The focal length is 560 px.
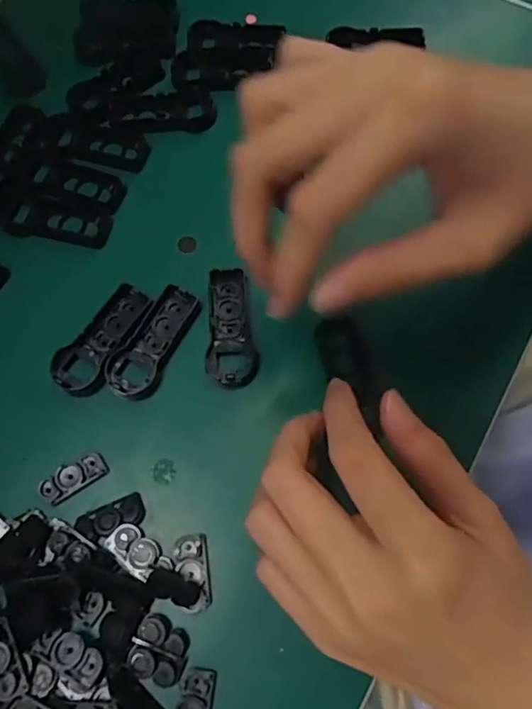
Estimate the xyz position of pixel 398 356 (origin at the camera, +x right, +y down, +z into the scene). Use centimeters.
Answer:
(6.0, 0.1, 25.2)

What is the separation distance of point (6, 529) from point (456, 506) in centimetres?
17.4

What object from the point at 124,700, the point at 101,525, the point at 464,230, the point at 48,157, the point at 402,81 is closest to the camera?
the point at 402,81

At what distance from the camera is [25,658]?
204mm

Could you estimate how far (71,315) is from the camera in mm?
363

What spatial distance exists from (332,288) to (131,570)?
134 mm

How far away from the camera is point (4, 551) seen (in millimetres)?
221

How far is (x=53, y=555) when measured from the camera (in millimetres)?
218

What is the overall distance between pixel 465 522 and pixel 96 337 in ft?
0.561

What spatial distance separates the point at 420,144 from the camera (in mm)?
147

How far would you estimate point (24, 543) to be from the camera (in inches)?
8.77

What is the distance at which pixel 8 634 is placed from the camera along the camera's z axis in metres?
0.204

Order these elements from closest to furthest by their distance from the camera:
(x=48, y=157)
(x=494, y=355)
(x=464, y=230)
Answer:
(x=464, y=230) < (x=494, y=355) < (x=48, y=157)

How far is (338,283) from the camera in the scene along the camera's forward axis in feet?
0.583

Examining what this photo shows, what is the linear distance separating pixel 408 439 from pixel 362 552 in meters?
0.041

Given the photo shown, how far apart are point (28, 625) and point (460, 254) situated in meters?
0.199

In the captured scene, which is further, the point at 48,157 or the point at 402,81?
the point at 48,157

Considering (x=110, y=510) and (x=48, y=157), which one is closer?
(x=110, y=510)

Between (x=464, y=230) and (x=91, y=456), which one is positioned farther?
(x=91, y=456)

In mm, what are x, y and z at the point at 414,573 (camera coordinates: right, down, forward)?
(41, 61, 155)

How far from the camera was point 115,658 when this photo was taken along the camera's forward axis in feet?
0.677

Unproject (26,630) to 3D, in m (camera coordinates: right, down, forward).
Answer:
(-0.088, 0.102, 0.206)

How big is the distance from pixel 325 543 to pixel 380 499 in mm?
21
